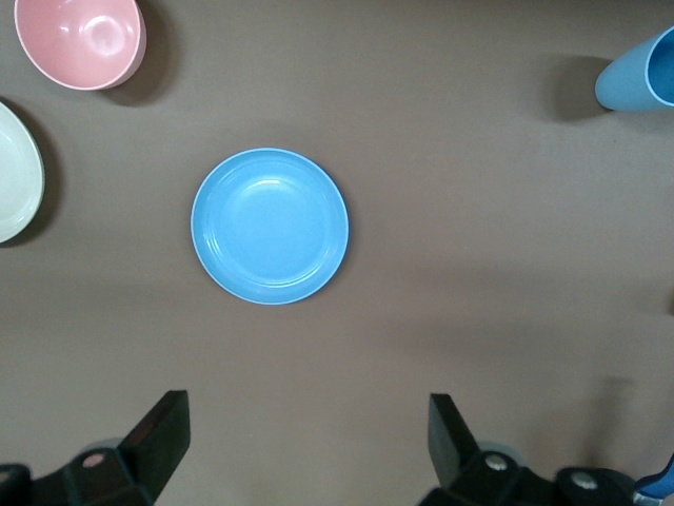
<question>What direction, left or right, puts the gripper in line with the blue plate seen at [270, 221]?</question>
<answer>left</answer>
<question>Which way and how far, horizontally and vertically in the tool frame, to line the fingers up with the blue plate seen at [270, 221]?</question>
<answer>left: 7.6 centimeters; up: 5.9 centimeters</answer>
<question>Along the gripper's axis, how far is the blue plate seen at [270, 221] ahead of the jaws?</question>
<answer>approx. 37.9 centimeters</answer>
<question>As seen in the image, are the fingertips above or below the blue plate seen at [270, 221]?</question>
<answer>below</answer>
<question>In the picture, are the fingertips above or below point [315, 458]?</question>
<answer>above</answer>
